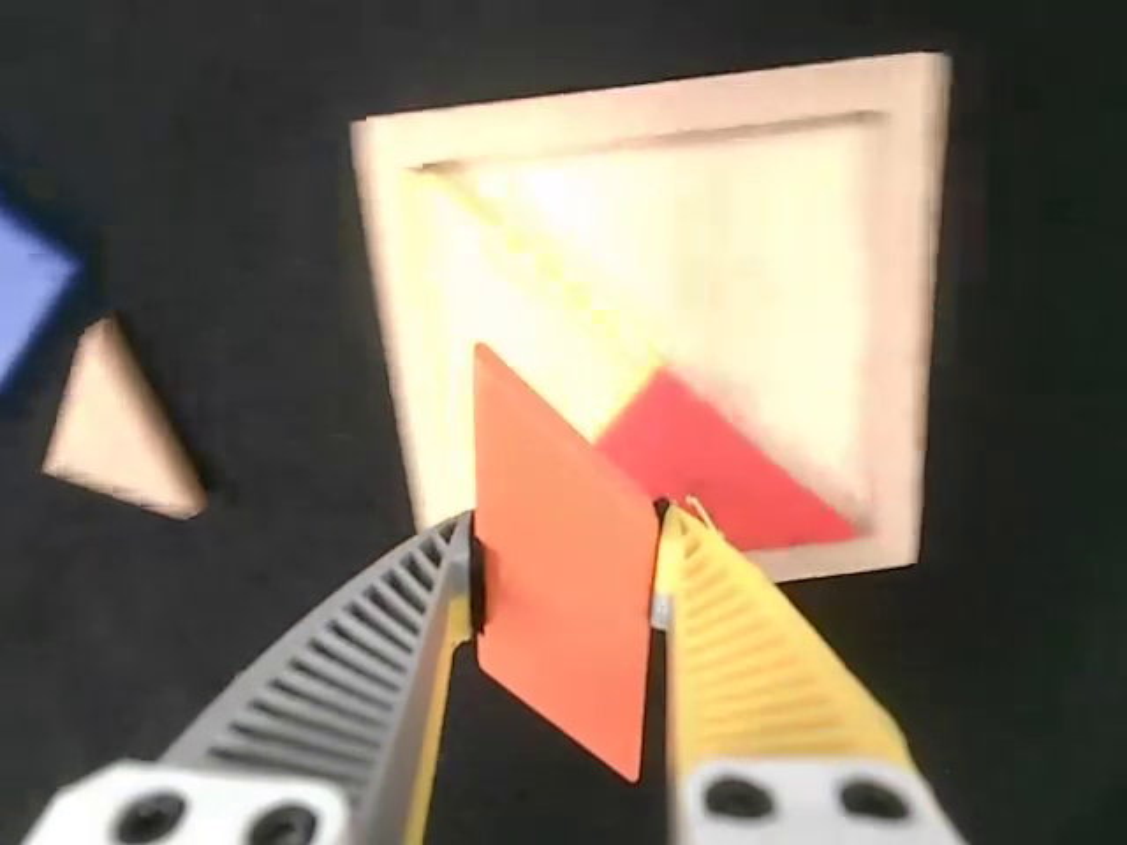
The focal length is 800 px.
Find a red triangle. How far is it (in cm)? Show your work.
Location: (722, 467)
Edge pixels: (627, 405), (799, 545)
Apparent size = sqrt((799 - 627)^2 + (545 - 405)^2) = 222 px
Actual size ≈ 5.6 cm
Depth = focal length * actual size / apparent size = 800 * 5.6 / 222 = 20.2 cm
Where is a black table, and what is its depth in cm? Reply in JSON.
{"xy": [212, 104], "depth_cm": 16.9}
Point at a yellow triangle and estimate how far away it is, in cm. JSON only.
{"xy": [511, 300], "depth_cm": 18.0}
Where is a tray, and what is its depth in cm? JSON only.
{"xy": [652, 108], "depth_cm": 16.8}
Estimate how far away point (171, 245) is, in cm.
17.8
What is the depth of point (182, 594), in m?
0.204
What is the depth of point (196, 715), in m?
0.214
